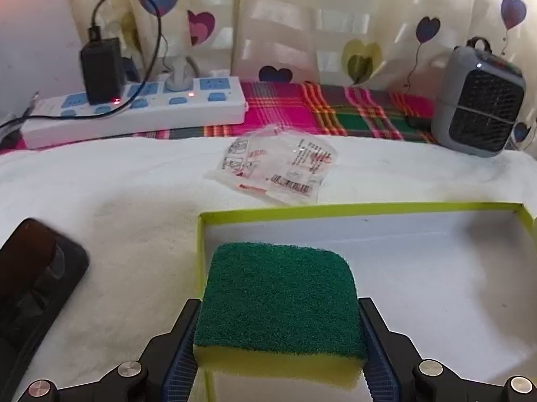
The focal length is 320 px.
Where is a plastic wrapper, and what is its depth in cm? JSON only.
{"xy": [277, 163], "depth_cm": 25.2}
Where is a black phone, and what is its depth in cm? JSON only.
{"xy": [18, 316], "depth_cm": 13.7}
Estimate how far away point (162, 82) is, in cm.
33.0
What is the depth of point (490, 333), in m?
0.181
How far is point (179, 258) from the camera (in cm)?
19.5
